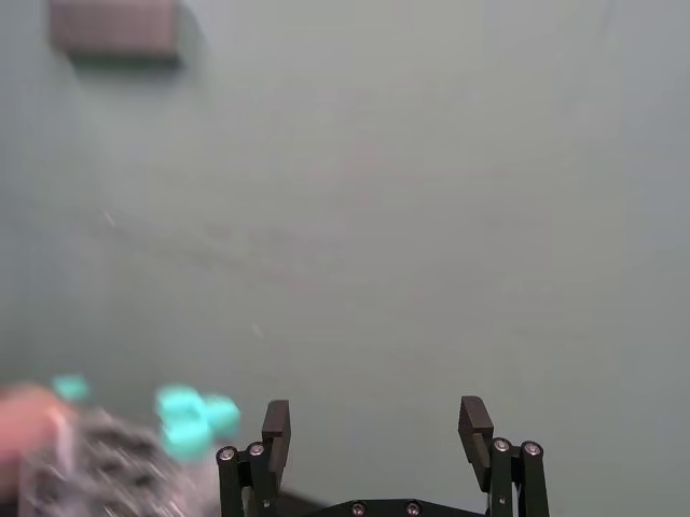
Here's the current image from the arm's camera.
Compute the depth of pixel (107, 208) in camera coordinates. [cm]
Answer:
Looks like 79.3cm.
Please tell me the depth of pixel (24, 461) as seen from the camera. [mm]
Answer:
Roughly 343mm from the viewpoint.
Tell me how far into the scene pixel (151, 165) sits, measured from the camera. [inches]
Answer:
It's 29.6in away.
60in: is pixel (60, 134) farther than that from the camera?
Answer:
no
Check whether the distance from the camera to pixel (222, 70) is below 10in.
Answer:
no
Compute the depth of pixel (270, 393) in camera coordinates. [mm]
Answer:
I'd say 783mm.
